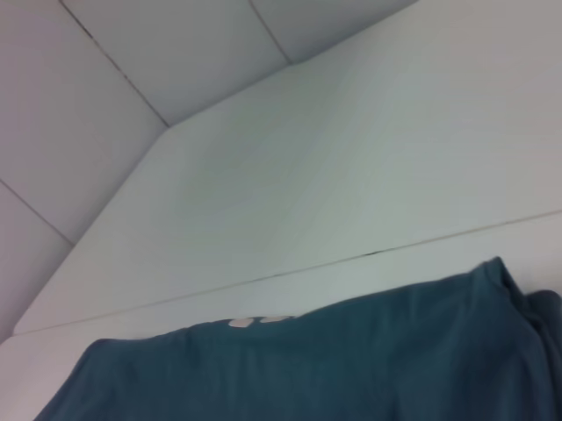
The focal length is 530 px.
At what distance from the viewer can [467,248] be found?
0.414 meters

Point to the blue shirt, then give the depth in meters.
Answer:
[306, 367], 0.418 meters

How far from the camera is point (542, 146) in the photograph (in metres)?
0.449

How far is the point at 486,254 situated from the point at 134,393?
0.362m

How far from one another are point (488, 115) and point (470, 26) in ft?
0.758

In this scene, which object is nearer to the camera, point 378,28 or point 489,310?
point 489,310

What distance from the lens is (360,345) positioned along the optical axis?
401mm

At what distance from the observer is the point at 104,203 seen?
44.85 inches

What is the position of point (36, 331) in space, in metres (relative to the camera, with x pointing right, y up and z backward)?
(-0.390, -0.186, -0.840)

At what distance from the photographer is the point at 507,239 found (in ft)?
1.304

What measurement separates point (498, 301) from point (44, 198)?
0.916m

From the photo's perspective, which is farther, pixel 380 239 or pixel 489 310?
pixel 380 239

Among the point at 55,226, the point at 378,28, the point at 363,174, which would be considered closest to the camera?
the point at 363,174

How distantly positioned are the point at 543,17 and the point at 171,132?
2.766ft

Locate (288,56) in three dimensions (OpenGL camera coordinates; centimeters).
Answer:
(0.5, 30.5, -104.0)

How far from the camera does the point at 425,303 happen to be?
39.5cm

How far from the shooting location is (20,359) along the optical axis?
801 millimetres

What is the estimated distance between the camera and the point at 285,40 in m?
1.020
